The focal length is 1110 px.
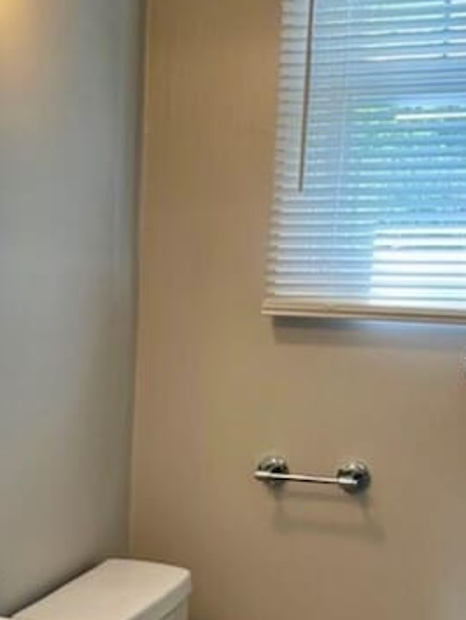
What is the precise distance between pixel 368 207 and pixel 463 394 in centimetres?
43

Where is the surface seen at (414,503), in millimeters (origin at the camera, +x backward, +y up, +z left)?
(-2324, -404, -378)

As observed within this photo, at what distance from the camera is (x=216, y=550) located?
8.04ft

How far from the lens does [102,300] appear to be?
2.29 m

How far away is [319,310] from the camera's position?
7.75 ft

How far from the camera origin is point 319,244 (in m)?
2.37

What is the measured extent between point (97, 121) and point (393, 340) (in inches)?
29.2

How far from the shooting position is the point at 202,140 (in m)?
2.45

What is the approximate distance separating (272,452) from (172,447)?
0.23 metres

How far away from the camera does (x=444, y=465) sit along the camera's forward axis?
7.55 ft

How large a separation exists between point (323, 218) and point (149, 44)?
0.53 m

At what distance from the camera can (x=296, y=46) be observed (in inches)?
93.8

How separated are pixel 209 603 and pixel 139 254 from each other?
31.4 inches

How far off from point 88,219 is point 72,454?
462 mm

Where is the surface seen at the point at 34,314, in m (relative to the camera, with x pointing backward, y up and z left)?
(-1.98, -0.01, 0.35)

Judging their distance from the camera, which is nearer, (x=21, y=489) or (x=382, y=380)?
(x=21, y=489)

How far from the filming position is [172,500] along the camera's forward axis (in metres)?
2.48

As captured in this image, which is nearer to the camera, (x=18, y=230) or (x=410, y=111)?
(x=18, y=230)

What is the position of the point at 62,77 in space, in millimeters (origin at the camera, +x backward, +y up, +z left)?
(-2066, 414, 310)

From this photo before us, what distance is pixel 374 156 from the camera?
2.34 metres
